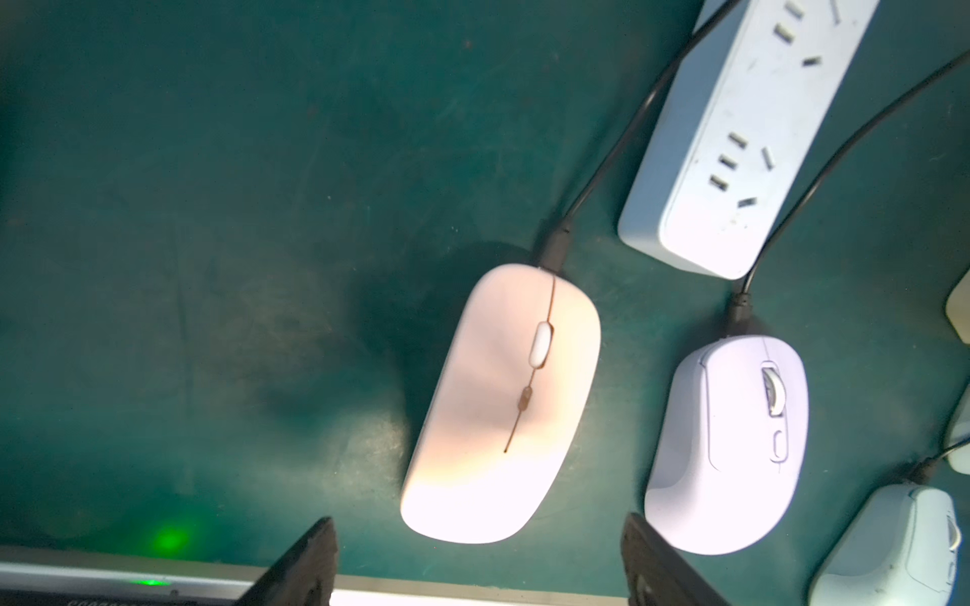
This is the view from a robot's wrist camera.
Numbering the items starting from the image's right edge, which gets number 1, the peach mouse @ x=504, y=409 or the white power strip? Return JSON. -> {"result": "the white power strip"}
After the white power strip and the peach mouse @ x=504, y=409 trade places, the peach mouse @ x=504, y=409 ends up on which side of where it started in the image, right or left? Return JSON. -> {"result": "right"}
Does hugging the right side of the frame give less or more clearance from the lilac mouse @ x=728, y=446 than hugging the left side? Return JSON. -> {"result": "less"}
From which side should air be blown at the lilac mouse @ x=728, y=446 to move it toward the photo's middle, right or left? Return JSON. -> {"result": "right"}
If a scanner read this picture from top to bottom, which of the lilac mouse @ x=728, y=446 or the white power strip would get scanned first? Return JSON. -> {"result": "the white power strip"}
